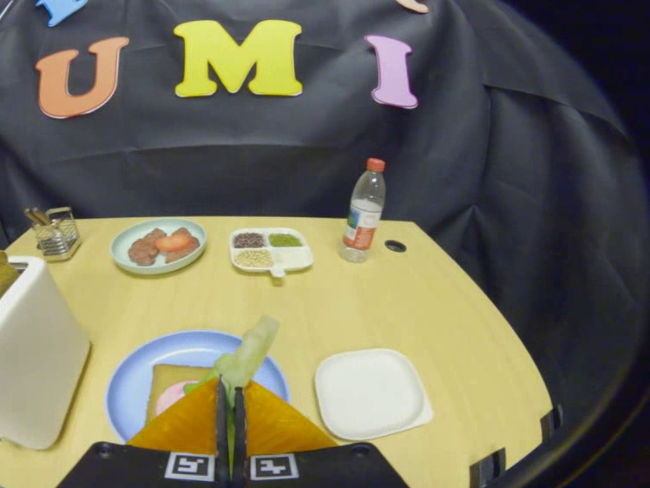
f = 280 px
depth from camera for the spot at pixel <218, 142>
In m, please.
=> About 0.702 m.
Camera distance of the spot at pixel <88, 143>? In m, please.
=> About 0.532 m.
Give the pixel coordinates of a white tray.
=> <373, 393>
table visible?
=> Yep.
